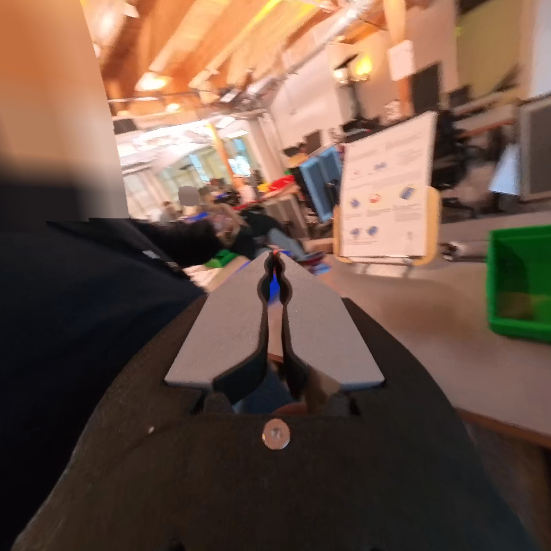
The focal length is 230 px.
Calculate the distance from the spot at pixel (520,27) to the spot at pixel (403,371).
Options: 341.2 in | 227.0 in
341.2 in

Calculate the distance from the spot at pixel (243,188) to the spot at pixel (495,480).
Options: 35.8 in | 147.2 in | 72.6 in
147.2 in

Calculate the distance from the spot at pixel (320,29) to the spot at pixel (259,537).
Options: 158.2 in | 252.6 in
252.6 in

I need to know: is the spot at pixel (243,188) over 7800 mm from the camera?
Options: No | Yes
No

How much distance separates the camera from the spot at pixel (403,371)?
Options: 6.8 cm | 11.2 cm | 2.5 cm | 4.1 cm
6.8 cm

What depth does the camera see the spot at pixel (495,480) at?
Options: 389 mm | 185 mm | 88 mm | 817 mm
817 mm

